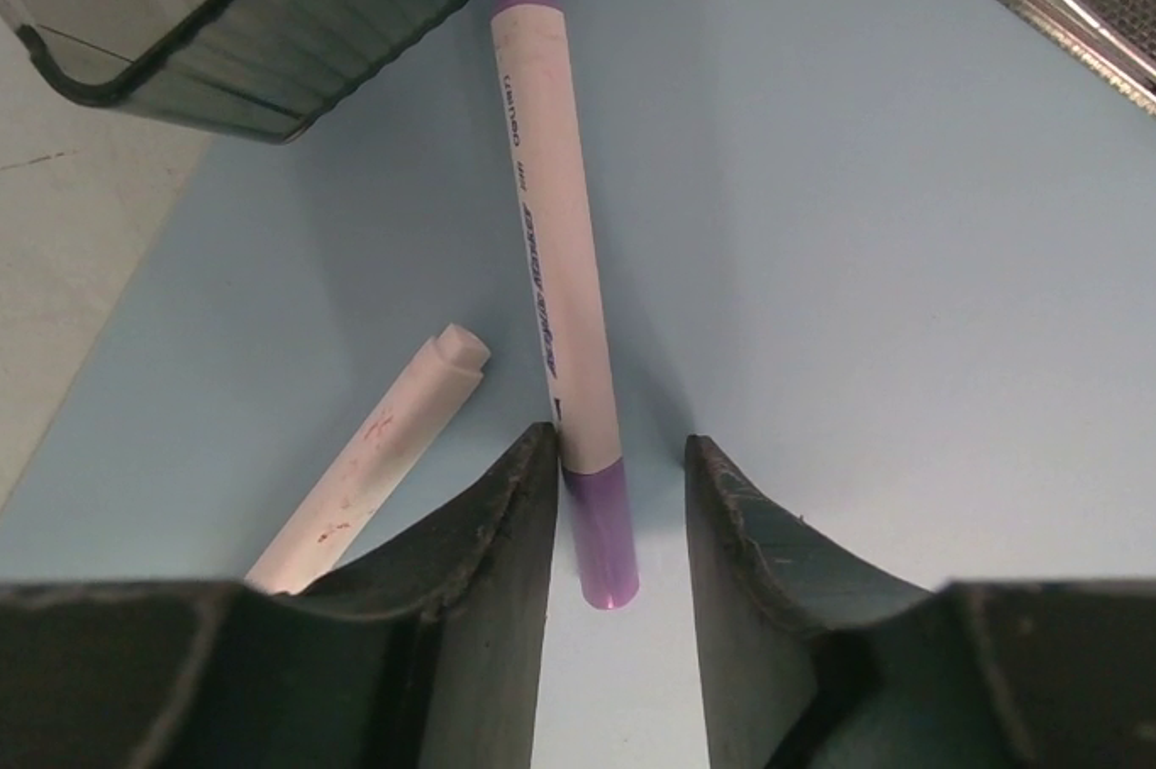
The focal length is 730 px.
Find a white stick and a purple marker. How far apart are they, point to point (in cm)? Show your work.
White stick: at (436, 383), depth ≈ 14.0 cm
Purple marker: at (531, 39), depth ≈ 12.8 cm
Gap across the image ≈ 6.4 cm
Depth gap = 14.0 - 12.8 = 1.2 cm
Total distance = √(gap across the image² + depth gap²) = √(6.4² + 1.2²) = 6.5 cm
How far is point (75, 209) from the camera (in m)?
0.142
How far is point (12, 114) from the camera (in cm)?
13.8
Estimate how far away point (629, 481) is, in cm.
15.3
